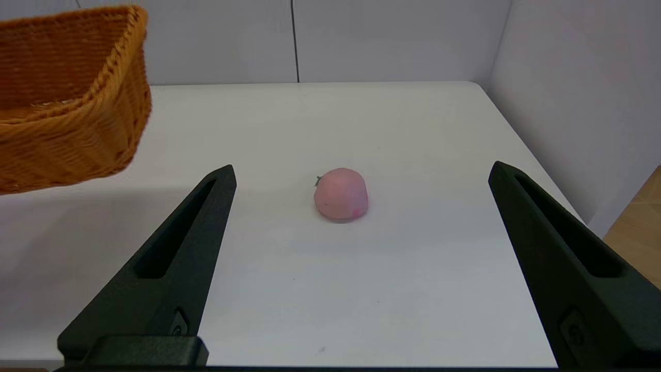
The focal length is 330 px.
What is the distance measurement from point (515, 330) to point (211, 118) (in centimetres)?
51.8

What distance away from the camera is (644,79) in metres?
0.336

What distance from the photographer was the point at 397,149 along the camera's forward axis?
1.550ft

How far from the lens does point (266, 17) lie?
1.981 feet

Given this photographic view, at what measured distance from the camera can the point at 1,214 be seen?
1.274 ft

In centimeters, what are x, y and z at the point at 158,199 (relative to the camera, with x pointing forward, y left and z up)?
(40.0, 20.7, -1.3)

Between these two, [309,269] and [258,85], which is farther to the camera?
[258,85]

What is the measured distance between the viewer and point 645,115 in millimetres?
334

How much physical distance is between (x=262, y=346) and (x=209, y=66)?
1.894 ft

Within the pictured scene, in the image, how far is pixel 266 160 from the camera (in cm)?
45.8

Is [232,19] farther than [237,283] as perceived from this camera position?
Yes

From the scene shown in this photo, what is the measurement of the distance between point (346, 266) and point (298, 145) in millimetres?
227

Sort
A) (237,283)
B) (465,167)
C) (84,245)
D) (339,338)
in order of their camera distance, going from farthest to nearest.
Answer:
(465,167) → (84,245) → (237,283) → (339,338)

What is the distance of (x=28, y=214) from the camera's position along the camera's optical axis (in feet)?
1.265

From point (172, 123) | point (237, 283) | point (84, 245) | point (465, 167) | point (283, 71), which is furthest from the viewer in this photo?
point (283, 71)

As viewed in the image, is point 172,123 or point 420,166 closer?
point 420,166

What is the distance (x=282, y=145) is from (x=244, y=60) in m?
0.271

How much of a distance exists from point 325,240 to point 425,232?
0.104 m

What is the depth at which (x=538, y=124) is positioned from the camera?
508 millimetres

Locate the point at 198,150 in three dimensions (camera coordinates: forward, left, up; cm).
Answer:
(48.6, 19.4, 5.6)

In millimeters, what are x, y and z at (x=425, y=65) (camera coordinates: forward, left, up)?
(656, -187, 241)

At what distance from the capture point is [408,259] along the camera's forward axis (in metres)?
0.320

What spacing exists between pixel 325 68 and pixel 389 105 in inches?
6.52
